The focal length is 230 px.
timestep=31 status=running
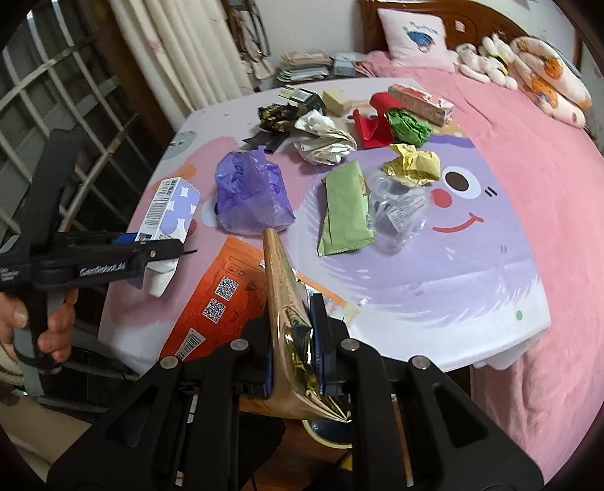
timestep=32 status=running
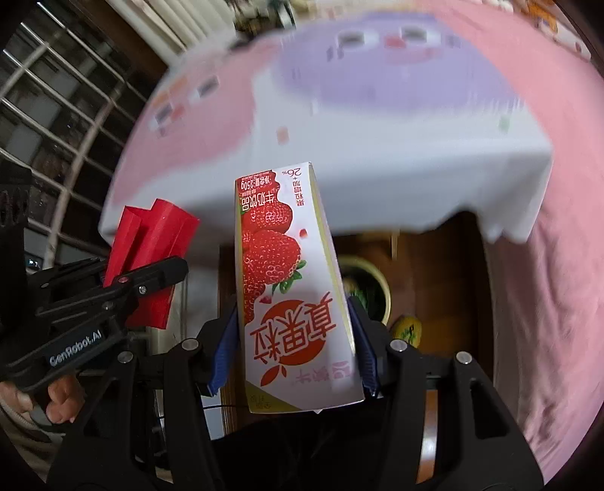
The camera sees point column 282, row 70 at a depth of 244 mm.
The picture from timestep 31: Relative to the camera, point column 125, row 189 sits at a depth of 618 mm.
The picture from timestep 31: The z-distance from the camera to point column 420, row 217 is 254 mm.
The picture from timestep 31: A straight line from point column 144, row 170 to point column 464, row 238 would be 954 mm long.
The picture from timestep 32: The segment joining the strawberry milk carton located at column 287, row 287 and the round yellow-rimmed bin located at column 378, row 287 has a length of 493 mm.
